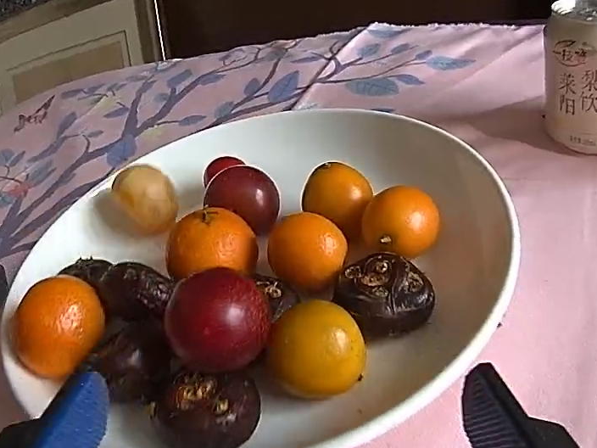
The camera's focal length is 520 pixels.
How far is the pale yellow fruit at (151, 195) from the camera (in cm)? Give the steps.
Physical size: about 3.6 cm
Endpoints: (124, 217), (171, 180)
Apparent size = sqrt((171 - 124)^2 + (217 - 180)^2) = 60 px
Distance from the camera = focal length * physical size / apparent size = 520 * 3.6 / 60 = 31.2 cm
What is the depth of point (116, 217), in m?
0.319
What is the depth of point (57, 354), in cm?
20.4
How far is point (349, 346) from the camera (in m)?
0.183
